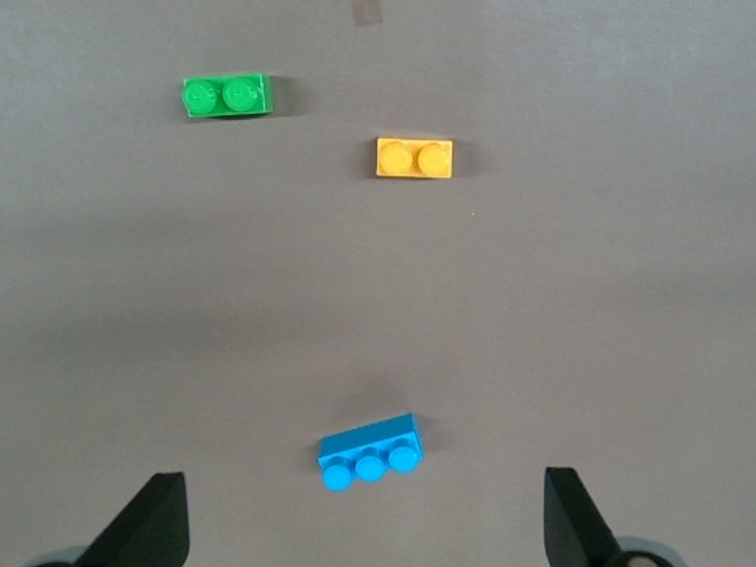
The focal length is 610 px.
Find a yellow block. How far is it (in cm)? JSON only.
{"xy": [404, 159], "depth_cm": 49.2}
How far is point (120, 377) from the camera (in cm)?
57.4
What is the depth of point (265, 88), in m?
0.488
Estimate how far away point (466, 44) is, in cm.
51.5
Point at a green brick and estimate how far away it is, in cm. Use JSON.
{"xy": [223, 94], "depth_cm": 47.4}
